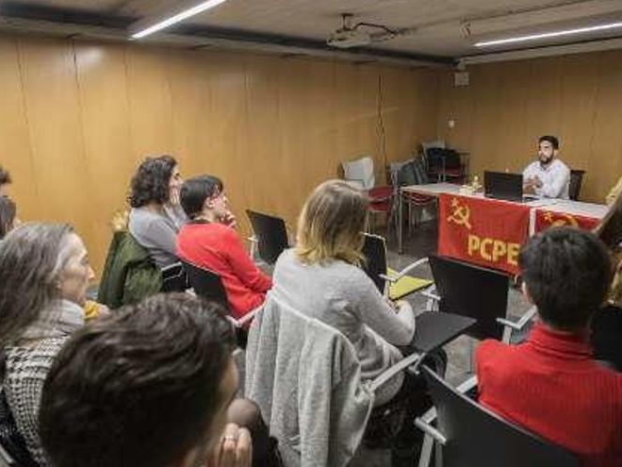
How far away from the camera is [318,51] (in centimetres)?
531

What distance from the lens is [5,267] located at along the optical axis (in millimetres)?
1260

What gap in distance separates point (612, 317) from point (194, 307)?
59.1 inches

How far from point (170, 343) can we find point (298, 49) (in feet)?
16.4

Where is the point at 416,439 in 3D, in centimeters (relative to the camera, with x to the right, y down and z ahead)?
(41, 80, 186)

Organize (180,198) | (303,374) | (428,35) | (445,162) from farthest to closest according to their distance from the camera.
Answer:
(445,162), (428,35), (180,198), (303,374)

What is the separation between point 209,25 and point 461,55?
3942 mm

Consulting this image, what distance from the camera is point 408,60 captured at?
6378 mm

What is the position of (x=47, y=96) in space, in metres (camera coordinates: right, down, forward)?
(-2.22, -1.15, 4.09)

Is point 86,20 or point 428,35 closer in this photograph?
point 86,20

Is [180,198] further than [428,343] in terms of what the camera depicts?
Yes

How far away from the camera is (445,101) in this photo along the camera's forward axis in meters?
7.44

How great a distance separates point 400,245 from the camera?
5545 millimetres

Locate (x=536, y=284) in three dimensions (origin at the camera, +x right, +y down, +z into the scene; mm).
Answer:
(537, 121, 1123)

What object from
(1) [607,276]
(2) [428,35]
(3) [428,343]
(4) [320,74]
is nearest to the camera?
(1) [607,276]

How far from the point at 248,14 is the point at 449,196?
253 cm

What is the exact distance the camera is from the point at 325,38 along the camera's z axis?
515 cm

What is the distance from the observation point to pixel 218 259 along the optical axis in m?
2.29

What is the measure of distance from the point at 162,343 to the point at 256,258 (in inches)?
160

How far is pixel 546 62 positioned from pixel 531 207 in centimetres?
307

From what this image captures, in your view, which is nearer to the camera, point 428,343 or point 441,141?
point 428,343

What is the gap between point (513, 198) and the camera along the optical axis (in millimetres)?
4363

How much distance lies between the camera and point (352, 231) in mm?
1712
